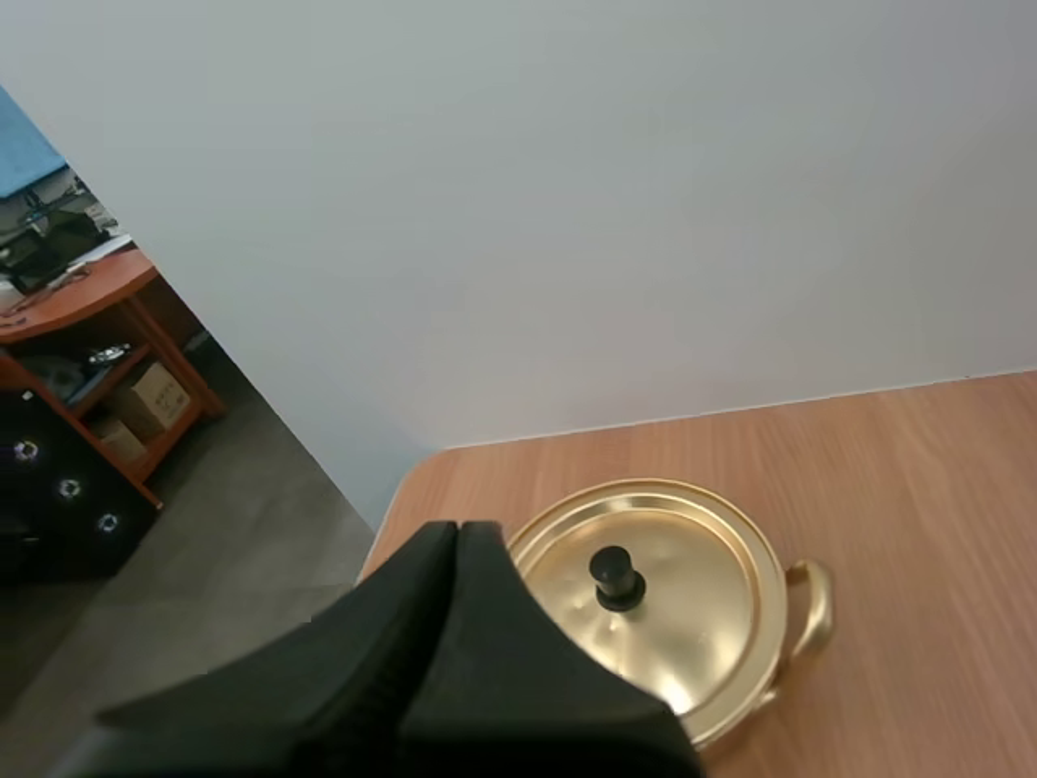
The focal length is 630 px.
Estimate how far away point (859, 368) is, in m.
0.48
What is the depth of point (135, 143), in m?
0.45
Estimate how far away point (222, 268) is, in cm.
51.0
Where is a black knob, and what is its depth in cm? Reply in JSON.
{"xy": [621, 584], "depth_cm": 32.4}
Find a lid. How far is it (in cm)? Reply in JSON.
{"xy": [650, 571], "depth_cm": 34.5}
